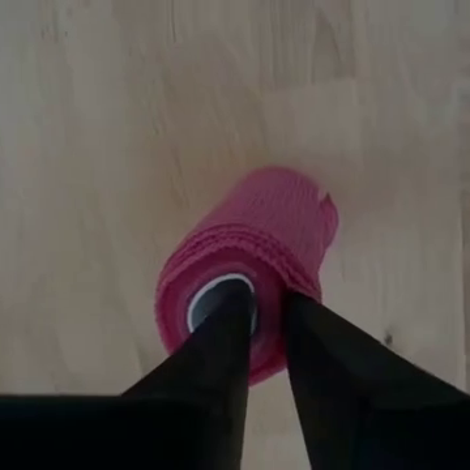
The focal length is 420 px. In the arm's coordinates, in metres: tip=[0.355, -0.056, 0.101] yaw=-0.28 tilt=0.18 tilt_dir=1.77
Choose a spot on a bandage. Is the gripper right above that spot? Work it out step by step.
Bandage: pixel (246, 272)
Where the gripper would land: (267, 312)
Offset right in the picture ≈ -0.006 m
Offset up in the picture ≈ 0.012 m
Picture right, in the arm's axes = (cos(yaw), sin(yaw)) = (cos(-0.28), sin(-0.28)) = (0.961, -0.276)
Picture up, in the arm's axes = (-sin(yaw), cos(yaw)) = (0.276, 0.961)
Move = offset right × picture right + offset up × picture up = -0.006 × (0.961, -0.276) + 0.012 × (0.276, 0.961) = (-0.002, 0.013) m
Goal = tip + move = (0.355, -0.056) + (-0.002, 0.013) = (0.353, -0.043) m
Length of the move = √((-0.002)² + 0.013²) = 0.013 m
Lined up (within 0.02 m)? 0.013 < 0.02, so yes
